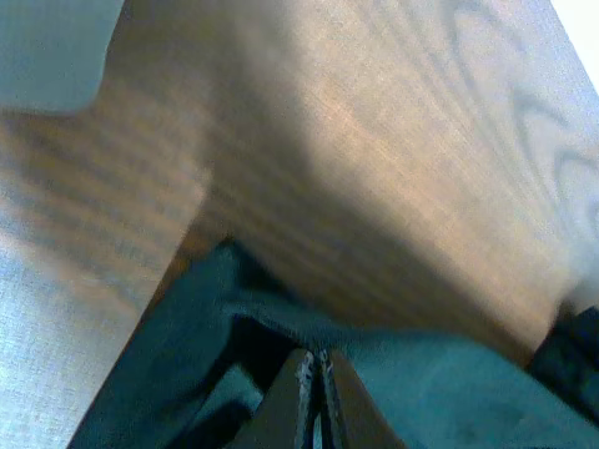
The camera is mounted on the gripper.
The distance between the lens and the spot at column 222, row 26 is 18.4 cm.
A string stretched from the spot at column 467, row 273 to the spot at column 371, row 402 would measure 27.6 cm.
The z-distance from the camera to the spot at column 534, row 54 is 32.9 cm.
From the lens, the spot at column 560, row 136 is about 37.1 cm away.
The segment joining the spot at column 222, row 26 and the spot at column 394, row 195 has a length of 14.0 cm.
